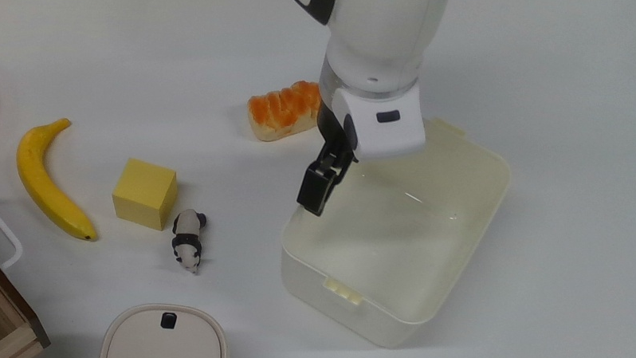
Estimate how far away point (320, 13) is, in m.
0.619
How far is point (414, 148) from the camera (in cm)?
64.3
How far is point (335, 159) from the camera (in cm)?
74.3
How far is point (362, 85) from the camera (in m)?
0.628
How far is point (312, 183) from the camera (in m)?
0.747
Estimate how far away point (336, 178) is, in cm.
76.6
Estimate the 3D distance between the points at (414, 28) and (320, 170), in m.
0.197
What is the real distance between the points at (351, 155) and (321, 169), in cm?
4.6
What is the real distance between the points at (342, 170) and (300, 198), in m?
0.054
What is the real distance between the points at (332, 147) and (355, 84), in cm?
10.6
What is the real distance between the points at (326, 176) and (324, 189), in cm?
2.0
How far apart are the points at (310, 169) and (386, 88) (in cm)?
13.2
